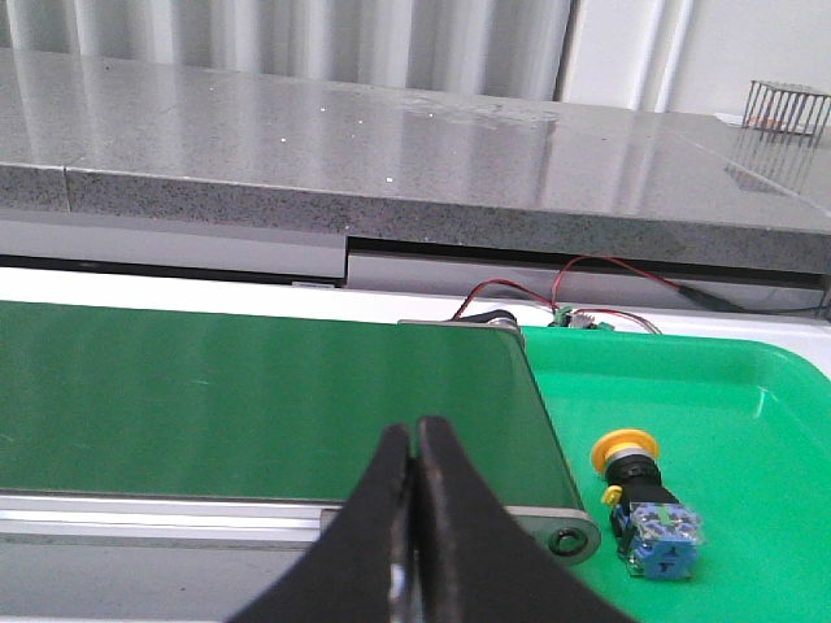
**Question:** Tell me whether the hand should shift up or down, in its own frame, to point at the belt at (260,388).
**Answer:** down

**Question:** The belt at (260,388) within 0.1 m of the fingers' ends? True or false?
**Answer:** false

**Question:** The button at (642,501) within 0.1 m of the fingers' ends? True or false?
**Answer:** false

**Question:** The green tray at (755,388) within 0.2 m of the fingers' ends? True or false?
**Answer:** false

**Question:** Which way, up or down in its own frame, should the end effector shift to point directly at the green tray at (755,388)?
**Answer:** down

